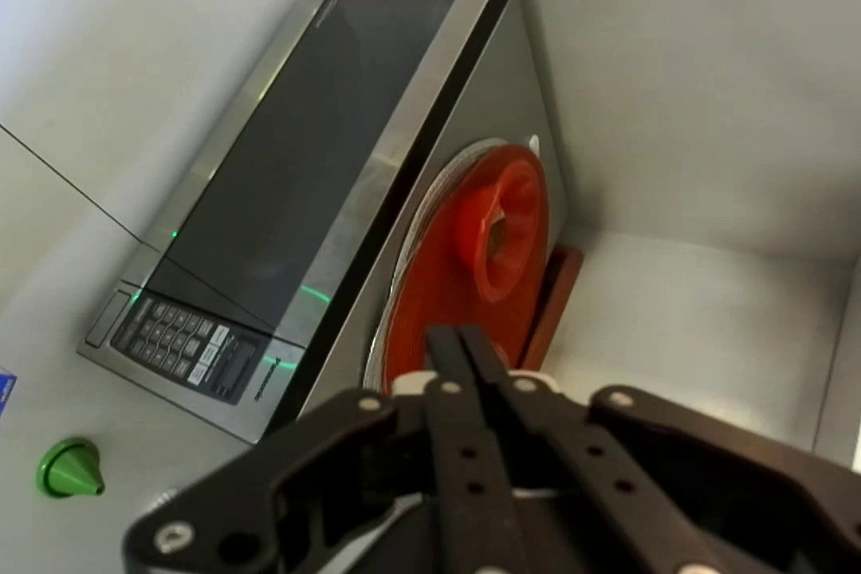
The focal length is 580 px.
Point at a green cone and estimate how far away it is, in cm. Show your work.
Location: (68, 477)
Endpoints: (67, 439), (71, 495)
Apparent span = sqrt((71 - 67)^2 + (495 - 439)^2) = 56 px
Actual span: about 6.2 cm
Distance from the camera = focal length * actual span / apparent span = 580 * 6.2 / 56 = 64.2 cm
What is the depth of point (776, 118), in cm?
68.7
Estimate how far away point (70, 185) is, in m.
0.609
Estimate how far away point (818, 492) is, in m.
0.093
